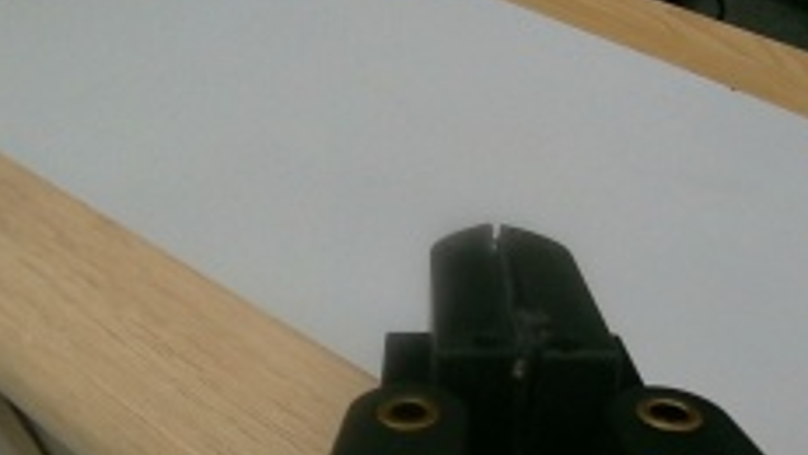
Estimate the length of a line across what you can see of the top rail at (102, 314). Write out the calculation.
Real size ≈ 3.2 cm
Edges: (38, 423), (146, 243)
Apparent size = √((146 − 38)² + (423 − 243)²) = 210 px
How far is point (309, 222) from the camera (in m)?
0.307
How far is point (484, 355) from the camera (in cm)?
8.0
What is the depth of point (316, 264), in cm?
29.0
